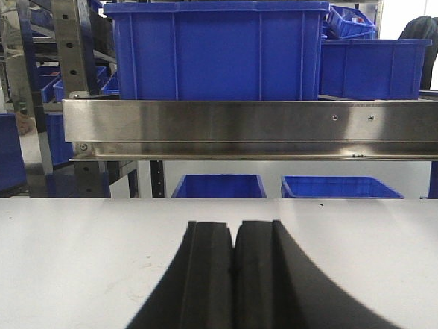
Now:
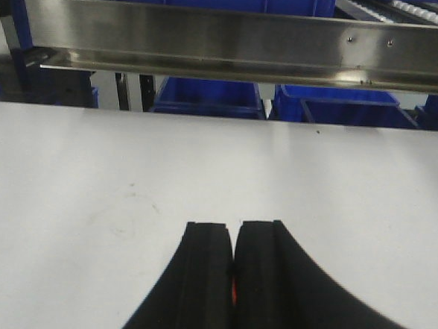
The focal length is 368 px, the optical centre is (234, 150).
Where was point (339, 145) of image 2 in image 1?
[343, 213]
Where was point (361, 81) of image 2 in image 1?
[353, 155]
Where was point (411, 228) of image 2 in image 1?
[424, 278]
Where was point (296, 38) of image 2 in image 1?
[289, 119]
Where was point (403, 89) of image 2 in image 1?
[392, 158]
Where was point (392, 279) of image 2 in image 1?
[412, 323]
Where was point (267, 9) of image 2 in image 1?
[262, 98]
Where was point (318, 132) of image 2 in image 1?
[322, 205]
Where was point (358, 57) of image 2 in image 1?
[345, 131]
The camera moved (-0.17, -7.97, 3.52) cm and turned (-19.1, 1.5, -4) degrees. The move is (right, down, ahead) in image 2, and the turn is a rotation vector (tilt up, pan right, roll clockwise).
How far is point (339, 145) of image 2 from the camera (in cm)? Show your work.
Same point in image 1: (343, 213)
Lens distortion: small
Without the rotation = (343, 213) rotated by (19.1, -1.5, 4) degrees = (332, 96)
Shift in y = 96 − 145 = -49 px
Pixels from centre = 96 − 150 = -54 px
Depth = (focal length × move down − pixels from centre × move ahead) / shift = (368 × (-7.97) − (-54) × 3.52) / (-49) = (-2932.96 − (-190.08)) / (-49) = -2742.88 / (-49) = 56.0 cm
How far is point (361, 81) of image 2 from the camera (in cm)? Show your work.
Same point in image 1: (353, 155)
Lens distortion: small
Without the rotation = (353, 155) rotated by (19.1, -1.5, 4) degrees = (352, 37)
Shift in y = 37 − 81 = -44 px
Pixels from centre = 37 − 150 = -113 px
Depth = (focal length × move down − pixels from centre × move ahead) / shift = (368 × (-7.97) − (-113) × 3.52) / (-44) = (-2932.96 − (-397.76)) / (-44) = -2535.2 / (-44) = 57.6 cm
